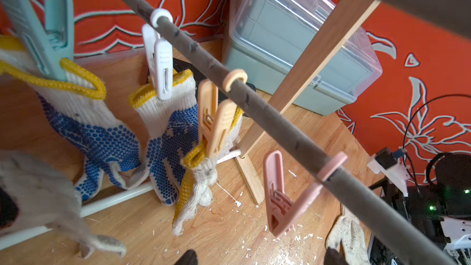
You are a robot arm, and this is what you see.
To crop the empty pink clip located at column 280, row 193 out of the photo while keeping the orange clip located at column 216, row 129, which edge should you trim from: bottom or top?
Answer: bottom
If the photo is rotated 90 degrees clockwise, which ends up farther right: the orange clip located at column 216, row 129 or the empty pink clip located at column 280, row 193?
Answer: the orange clip
